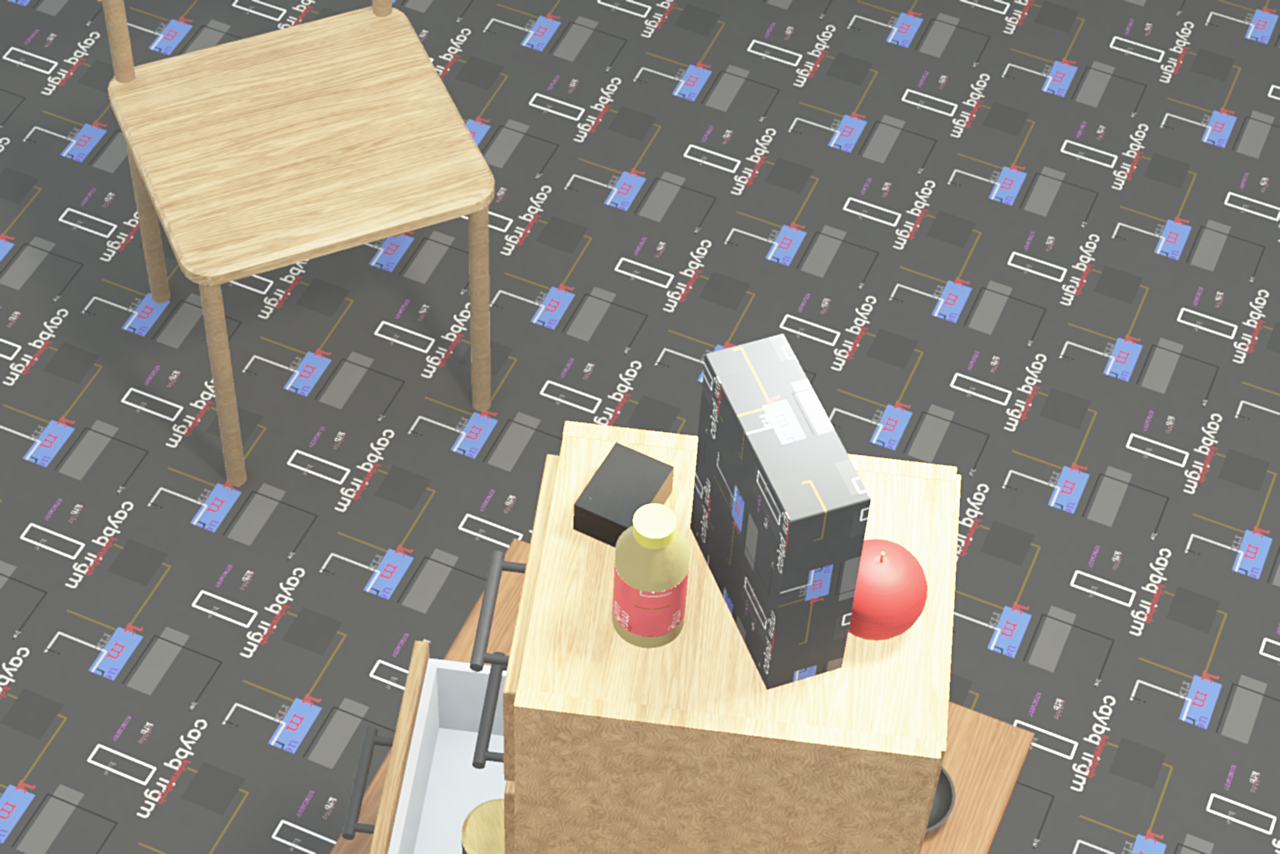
From the lens, the box near [777, 510] is about 1.72 m away.
The depth at the bottle near [650, 579] is 1.81 m.
The block near [620, 493] is at a depth of 1.93 m.
Seen from the camera, pixel [411, 1] lies at a depth of 4.38 m.
From the viewpoint of this photo, pixel [505, 619] is 2.59 m away.
In camera coordinates, pixel [236, 669] has a depth of 3.51 m.
The difference in camera distance, pixel [728, 322] minus pixel [675, 624], is 2.08 m.
